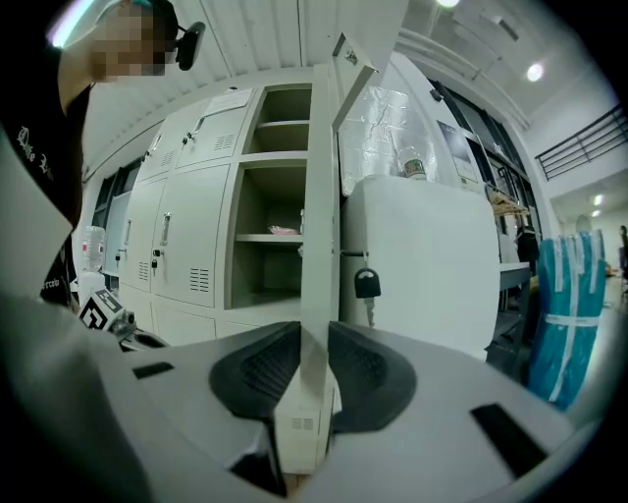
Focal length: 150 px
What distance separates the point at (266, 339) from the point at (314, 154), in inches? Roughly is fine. approx 6 inches
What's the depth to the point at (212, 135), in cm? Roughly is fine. It's 40 centimetres away.
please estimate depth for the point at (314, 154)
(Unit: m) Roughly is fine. Estimated at 0.12 metres.
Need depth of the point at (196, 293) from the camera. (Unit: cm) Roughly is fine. It's roughly 34 centimetres from the lens.
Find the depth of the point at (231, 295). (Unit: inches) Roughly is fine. Roughly 14 inches from the viewpoint.
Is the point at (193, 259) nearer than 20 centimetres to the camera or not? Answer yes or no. no
